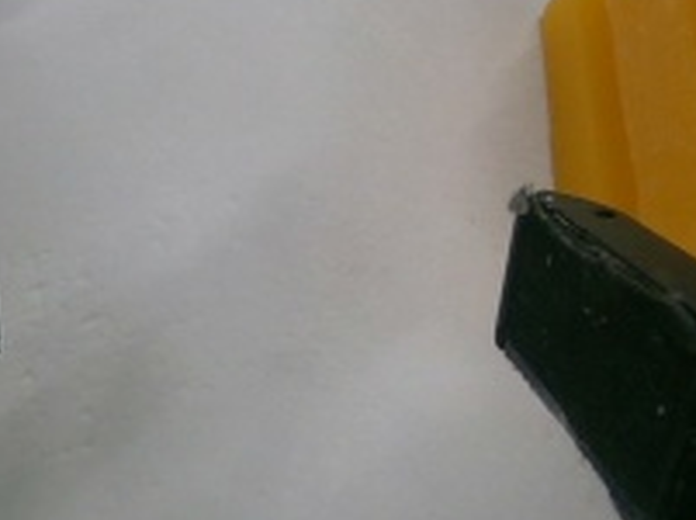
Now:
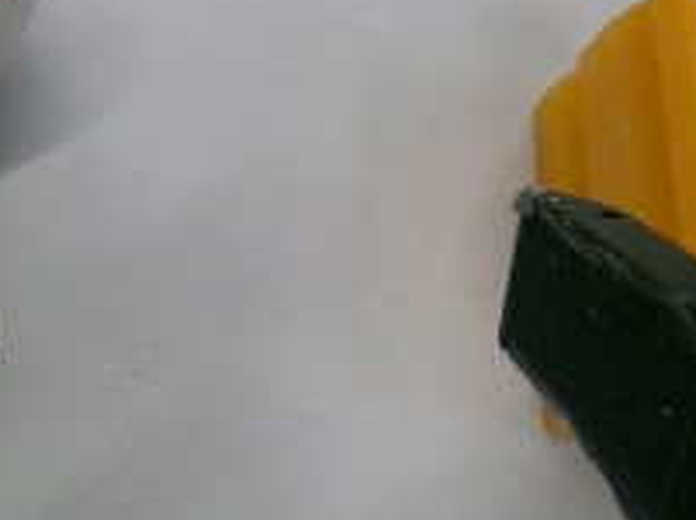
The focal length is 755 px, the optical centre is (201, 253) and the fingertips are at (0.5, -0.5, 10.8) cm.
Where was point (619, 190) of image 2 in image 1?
[667, 78]
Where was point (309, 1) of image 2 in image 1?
out of view
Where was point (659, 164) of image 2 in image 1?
out of view
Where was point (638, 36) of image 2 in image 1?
out of view
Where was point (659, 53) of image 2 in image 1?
out of view
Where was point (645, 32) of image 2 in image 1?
out of view
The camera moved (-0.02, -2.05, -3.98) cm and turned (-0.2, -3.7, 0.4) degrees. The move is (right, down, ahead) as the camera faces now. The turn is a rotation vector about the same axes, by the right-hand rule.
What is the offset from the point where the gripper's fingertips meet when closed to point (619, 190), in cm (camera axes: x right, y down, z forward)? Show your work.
In image 1: (667, 78)
Lens distortion: small
Corrected for the turn = (667, 78) rotated by (0.2, 3.7, -0.4) degrees = (736, 64)
Shift in y = 64 - 190 = -126 px
Pixels from centre = 64 - 253 = -189 px
Depth = (focal length * move down - pixels from centre * move ahead) / shift = (755 * (-2.05) - (-189) * (-3.98)) / (-126) = (-1547.75 - 752.22) / (-126) = -2299.97 / (-126) = 18.3 cm
Right of the camera = (x - centre x) * depth / focal length = (619 - 201) * 18.3 / 755 = 10.1 cm
Down from the camera = (y - centre y) * depth / focal length = (190 - 253) * 18.3 / 755 = -1.5 cm
From the fingertips = (right, down, depth) - fingertips = (10.1, -1.5, 18.3) - (0.5, -0.5, 10.8) = (9.6, -1.0, 7.5) cm
Is that point where the fingertips would close? no
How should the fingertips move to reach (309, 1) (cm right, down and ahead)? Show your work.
In image 1: out of view, so can't triangulate
Depth by eye ≈ 24.7 cm
Right of the camera = (x - centre x) * depth / focal length = (309 - 201) * 24.7 / 755 = 3.5 cm
Down from the camera = (y - centre y) * depth / focal length = (1 - 253) * 24.7 / 755 = -8.2 cm
From the fingertips = (right, down, depth) - fingertips = (3.5, -8.2, 24.7) - (0.5, -0.5, 10.8) = (3.0, -7.7, 13.9) cm
Is that point where the fingertips would close? no
